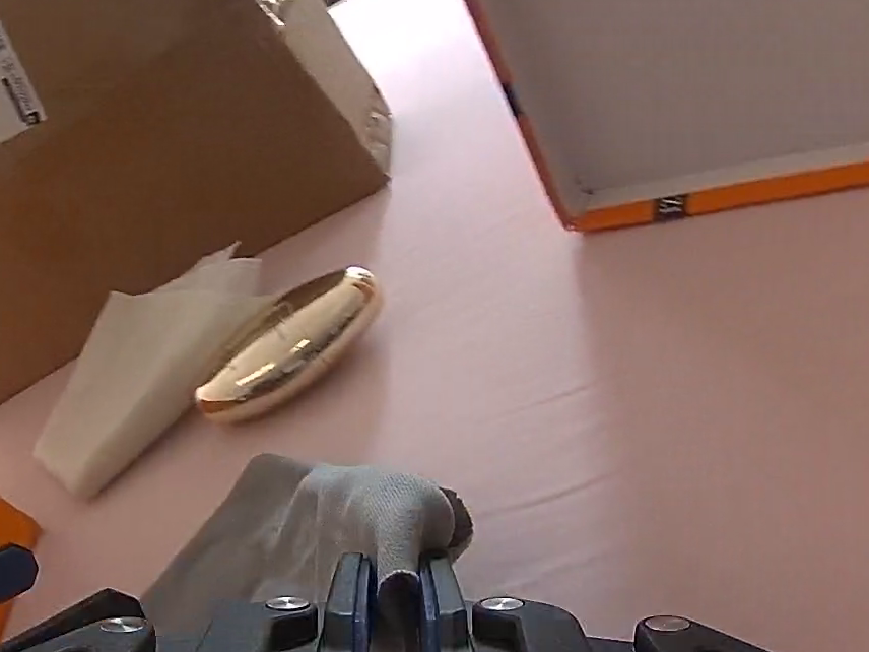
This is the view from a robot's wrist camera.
how long is the gold case actually, not in the image
Give it in centimeters.

9.8

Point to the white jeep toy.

white jeep toy not found

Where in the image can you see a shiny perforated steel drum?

not found

